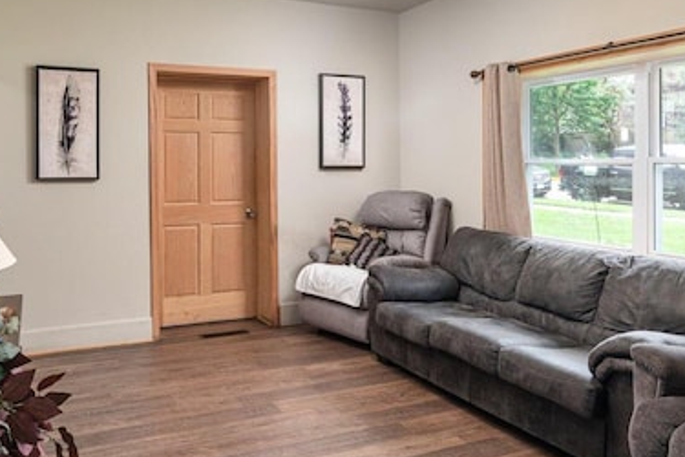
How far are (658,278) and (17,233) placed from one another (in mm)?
4007

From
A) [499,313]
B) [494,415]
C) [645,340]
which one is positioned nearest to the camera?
[645,340]

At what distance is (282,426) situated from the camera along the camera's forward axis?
331cm

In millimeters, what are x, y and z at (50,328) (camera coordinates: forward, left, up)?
(4550, 2101, -710)

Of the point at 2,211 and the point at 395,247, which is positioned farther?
the point at 395,247

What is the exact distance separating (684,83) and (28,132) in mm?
4155

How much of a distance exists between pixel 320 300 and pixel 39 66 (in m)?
2.67

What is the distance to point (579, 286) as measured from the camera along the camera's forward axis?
349 cm

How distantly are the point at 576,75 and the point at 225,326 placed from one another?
334 centimetres

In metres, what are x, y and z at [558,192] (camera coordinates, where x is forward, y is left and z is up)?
(4.25, -1.43, 0.24)

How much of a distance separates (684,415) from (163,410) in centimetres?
254

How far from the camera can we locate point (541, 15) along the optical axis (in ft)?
13.4

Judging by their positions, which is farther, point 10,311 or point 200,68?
point 200,68

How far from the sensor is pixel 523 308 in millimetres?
3868

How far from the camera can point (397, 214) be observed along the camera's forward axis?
518cm

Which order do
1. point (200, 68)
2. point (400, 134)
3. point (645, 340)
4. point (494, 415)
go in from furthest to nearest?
point (400, 134) → point (200, 68) → point (494, 415) → point (645, 340)

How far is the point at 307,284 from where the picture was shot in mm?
5049

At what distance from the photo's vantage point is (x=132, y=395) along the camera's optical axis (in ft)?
12.3

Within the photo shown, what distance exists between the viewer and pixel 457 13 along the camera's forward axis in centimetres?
487

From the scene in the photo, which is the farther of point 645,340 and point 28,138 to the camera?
point 28,138

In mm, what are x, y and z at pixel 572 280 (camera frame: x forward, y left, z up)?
(3531, -1256, -279)

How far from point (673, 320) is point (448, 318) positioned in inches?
48.4

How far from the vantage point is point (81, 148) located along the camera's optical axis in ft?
14.8
